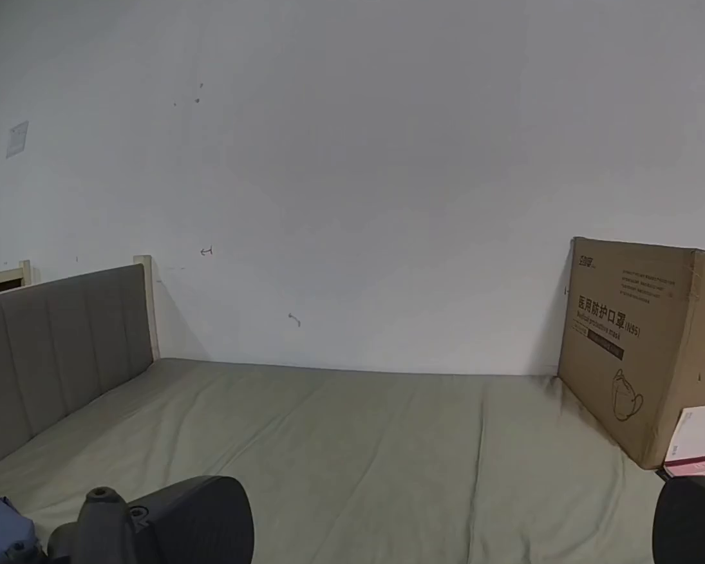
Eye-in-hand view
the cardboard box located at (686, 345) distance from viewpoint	49 centimeters
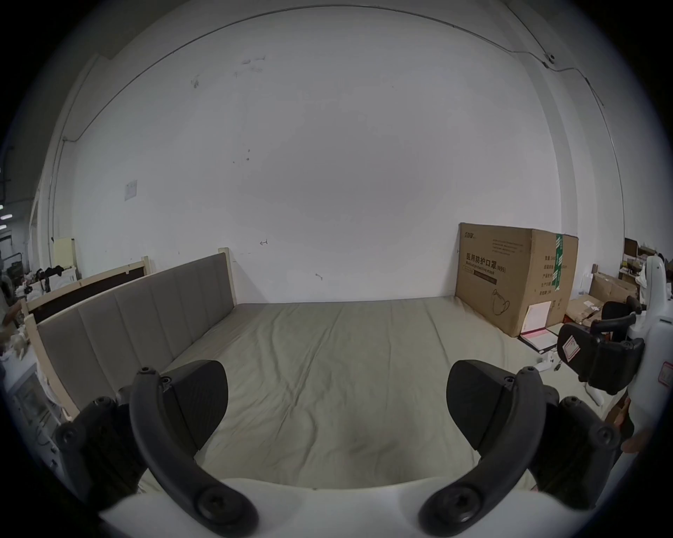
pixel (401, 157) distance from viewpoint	103 centimeters
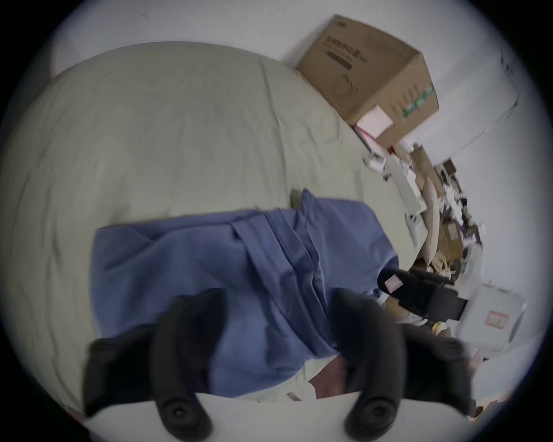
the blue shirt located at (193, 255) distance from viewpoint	14 centimeters
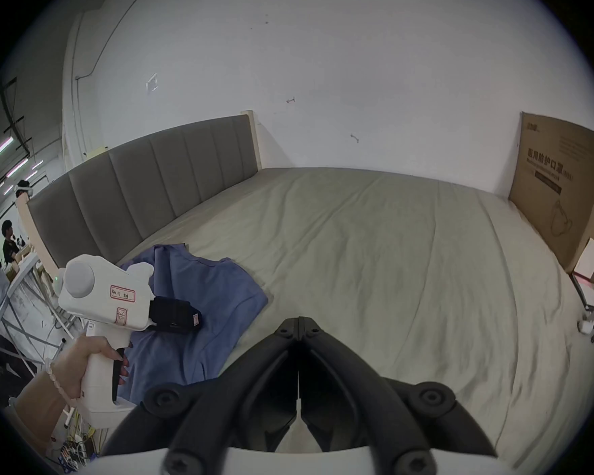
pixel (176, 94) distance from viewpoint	106 centimeters
